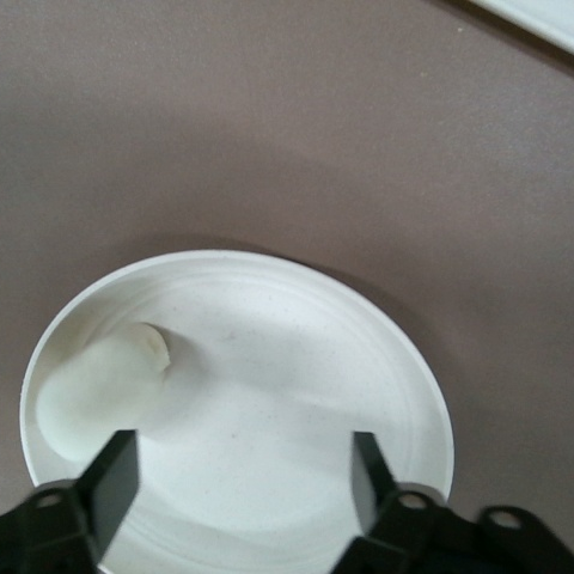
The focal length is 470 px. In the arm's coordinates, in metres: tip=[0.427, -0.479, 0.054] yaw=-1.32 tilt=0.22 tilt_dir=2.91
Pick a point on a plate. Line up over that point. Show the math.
Plate: at (288, 364)
Spot straight below the gripper: (263, 390)
Offset right in the picture ≈ 0.012 m
Offset up in the picture ≈ 0.014 m
Picture right, in the arm's axes = (cos(yaw), sin(yaw)) = (cos(-1.32), sin(-1.32)) = (0.248, -0.969)
Picture up, in the arm's axes = (-sin(yaw), cos(yaw)) = (0.969, 0.248)
Move = offset right × picture right + offset up × picture up = 0.012 × (0.248, -0.969) + 0.014 × (0.969, 0.248) = (0.017, -0.008) m
Goal = tip + move = (0.427, -0.479) + (0.017, -0.008) = (0.444, -0.487) m
Distance to move = √(0.017² + (-0.008)²) = 0.019 m
Already lined up (within 0.02 m)? 0.019 < 0.02, so yes
